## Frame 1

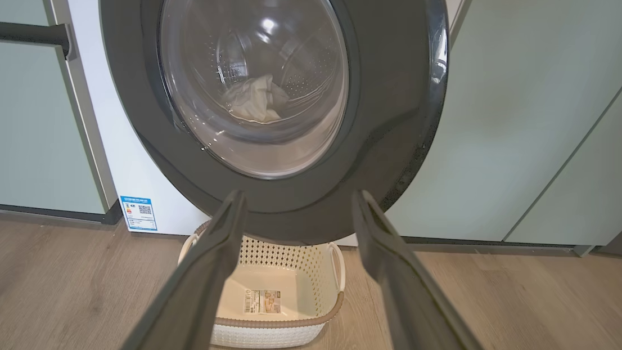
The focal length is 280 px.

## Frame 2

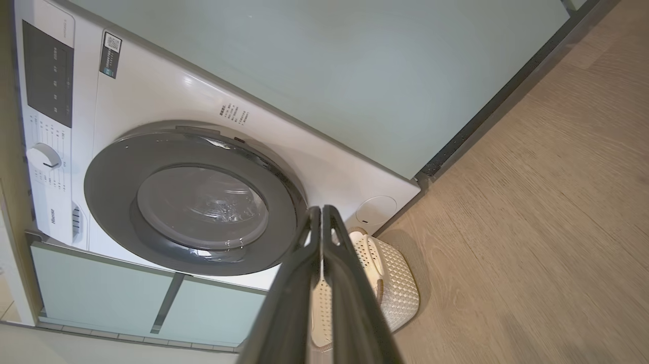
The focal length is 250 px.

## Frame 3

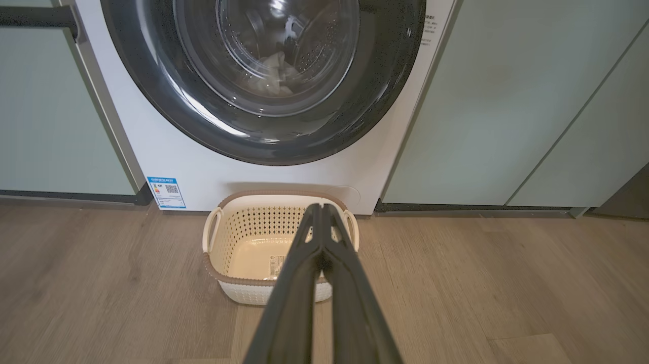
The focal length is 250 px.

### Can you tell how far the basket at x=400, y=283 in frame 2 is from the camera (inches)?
20.2

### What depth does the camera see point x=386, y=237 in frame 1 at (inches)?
3.1

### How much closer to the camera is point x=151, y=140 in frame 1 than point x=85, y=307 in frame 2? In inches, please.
13.1

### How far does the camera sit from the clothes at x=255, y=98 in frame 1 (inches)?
19.2

